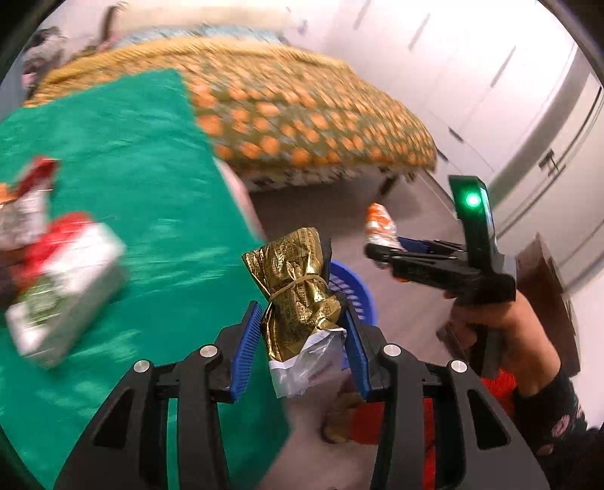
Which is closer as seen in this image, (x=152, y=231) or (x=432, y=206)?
(x=152, y=231)

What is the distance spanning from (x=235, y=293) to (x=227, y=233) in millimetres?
61

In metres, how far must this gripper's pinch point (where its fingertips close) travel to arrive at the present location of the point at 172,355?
0.10

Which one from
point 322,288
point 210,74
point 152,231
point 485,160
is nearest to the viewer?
point 322,288

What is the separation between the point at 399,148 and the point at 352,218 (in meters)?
0.39

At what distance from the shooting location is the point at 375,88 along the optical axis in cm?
104.5

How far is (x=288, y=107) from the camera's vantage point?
51.4 cm

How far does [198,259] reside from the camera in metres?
0.19

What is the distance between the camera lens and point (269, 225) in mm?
846

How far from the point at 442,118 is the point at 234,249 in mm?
1881

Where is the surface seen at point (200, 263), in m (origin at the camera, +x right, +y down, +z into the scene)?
(-0.088, 0.010, 0.187)

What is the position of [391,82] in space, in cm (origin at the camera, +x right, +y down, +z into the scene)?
(78.9, -148.9, 150.5)

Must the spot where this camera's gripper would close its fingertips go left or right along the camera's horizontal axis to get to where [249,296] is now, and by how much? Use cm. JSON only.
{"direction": "left", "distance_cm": 4.3}

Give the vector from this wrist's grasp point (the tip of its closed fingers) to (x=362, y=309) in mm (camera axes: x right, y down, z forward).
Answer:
(141, 96, 375)

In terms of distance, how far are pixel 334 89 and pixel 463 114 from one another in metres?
1.23

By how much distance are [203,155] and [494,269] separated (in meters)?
0.35

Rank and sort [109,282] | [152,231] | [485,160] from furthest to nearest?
[485,160]
[152,231]
[109,282]

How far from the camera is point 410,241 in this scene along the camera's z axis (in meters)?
0.27

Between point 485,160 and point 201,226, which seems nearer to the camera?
point 201,226

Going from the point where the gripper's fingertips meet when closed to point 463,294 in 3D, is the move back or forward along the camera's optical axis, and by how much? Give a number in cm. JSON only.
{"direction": "forward", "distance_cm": 2.7}

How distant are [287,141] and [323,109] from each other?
0.599ft

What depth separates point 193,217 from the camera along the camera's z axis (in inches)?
8.36

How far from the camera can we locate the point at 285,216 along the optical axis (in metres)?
0.90

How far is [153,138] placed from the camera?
266mm

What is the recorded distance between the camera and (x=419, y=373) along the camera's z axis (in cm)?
6.0

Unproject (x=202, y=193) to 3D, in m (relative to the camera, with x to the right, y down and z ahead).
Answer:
(-0.110, -0.066, 0.233)

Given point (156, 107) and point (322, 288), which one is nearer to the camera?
point (322, 288)
